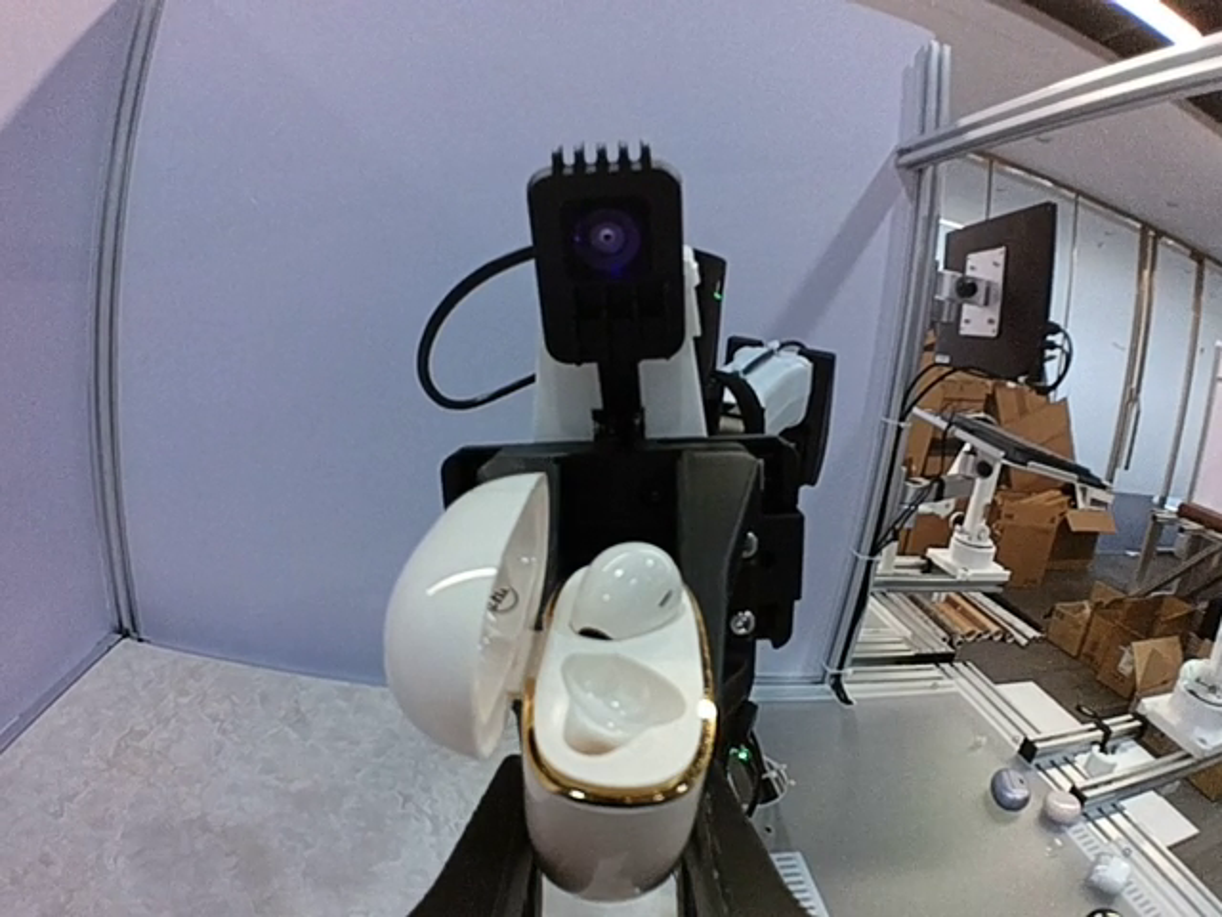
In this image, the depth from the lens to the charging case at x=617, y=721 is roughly 7 cm.
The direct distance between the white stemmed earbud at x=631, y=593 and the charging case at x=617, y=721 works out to 2 cm.
